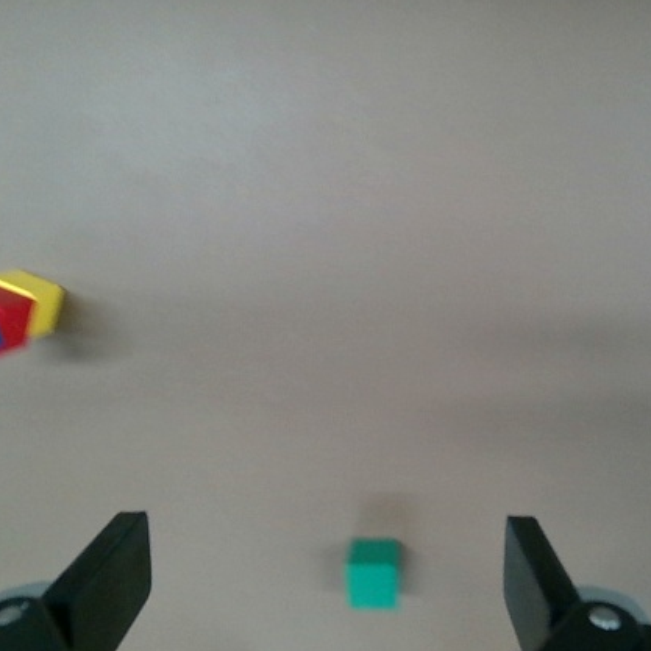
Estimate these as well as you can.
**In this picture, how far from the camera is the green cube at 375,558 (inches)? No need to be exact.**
24 in

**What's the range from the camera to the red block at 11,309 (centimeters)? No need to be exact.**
54 cm

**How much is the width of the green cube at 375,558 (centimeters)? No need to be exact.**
5 cm

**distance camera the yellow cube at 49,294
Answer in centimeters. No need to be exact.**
59 cm

